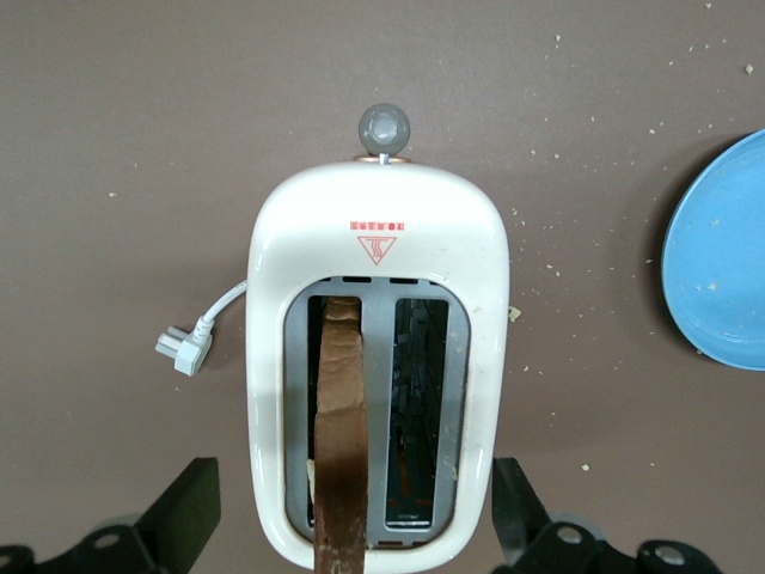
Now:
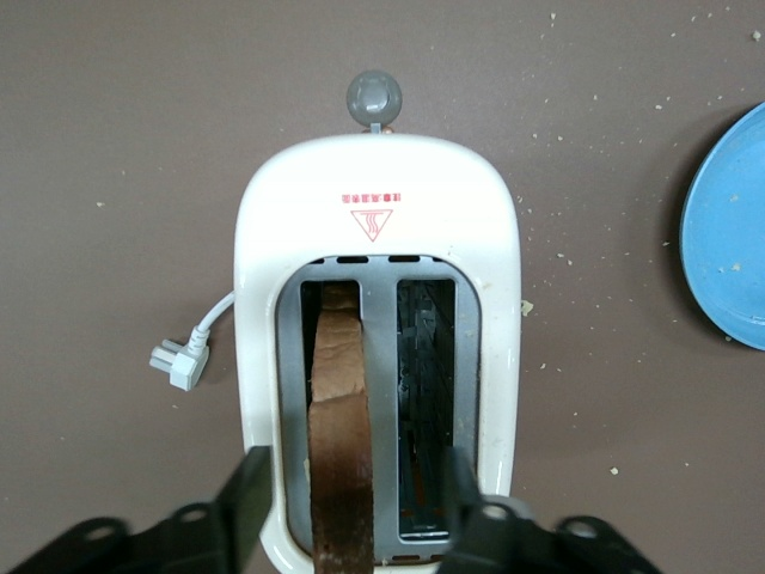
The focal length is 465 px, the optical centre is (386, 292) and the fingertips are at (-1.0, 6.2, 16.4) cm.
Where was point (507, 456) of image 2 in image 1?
[486, 459]
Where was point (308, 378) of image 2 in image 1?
[312, 382]
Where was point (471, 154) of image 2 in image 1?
[471, 188]
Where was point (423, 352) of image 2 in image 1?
[415, 356]
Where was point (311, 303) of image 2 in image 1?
[316, 314]
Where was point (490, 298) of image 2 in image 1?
[479, 320]
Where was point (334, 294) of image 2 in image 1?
[337, 305]
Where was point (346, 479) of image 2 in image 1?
[346, 484]
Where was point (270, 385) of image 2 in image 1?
[277, 386]
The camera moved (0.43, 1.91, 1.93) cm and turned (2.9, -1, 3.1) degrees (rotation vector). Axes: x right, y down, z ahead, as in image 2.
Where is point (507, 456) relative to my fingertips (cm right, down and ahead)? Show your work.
Same point in image 1: (486, 459)
Lens distortion: small
Without the rotation = (486, 459) rotated by (-2.9, 1, -3.1) degrees = (506, 481)
Shift in y = 481 - 456 = 25 px
Pixels from centre = 481 - 292 = 189 px
Depth = (focal length × move down - pixels from centre × move ahead) / shift = (465 × 1.91 - 189 × 1.93) / 25 = (888.15 - 364.77) / 25 = 523.38 / 25 = 20.9 cm
Right of the camera = (x - centre x) × depth / focal length = (507 - 386) × 20.9 / 465 = 5.4 cm
Down from the camera = (y - centre y) × depth / focal length = (456 - 292) × 20.9 / 465 = 7.4 cm
From the fingertips = (right, down, depth) - fingertips = (5.4, 7.4, 20.9) - (-1.0, 6.2, 16.4) = (6.4, 1.2, 4.5) cm
If I closed now, would that point be between the fingertips? no
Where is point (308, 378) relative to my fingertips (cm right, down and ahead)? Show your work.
Same point in image 1: (312, 382)
Lens distortion: small
Without the rotation = (312, 382) rotated by (-2.9, 1, -3.1) degrees = (325, 410)
Shift in y = 410 - 378 = 32 px
Pixels from centre = 410 - 292 = 118 px
Depth = (focal length × move down - pixels from centre × move ahead) / shift = (465 × 1.91 - 118 × 1.93) / 32 = (888.15 - 227.74) / 32 = 660.41 / 32 = 20.6 cm
Right of the camera = (x - centre x) × depth / focal length = (308 - 386) × 20.6 / 465 = -3.5 cm
Down from the camera = (y - centre y) × depth / focal length = (378 - 292) × 20.6 / 465 = 3.8 cm
From the fingertips = (right, down, depth) - fingertips = (-3.5, 3.8, 20.6) - (-1.0, 6.2, 16.4) = (-2.5, -2.4, 4.2) cm
If I closed now, would that point be between the fingertips? no
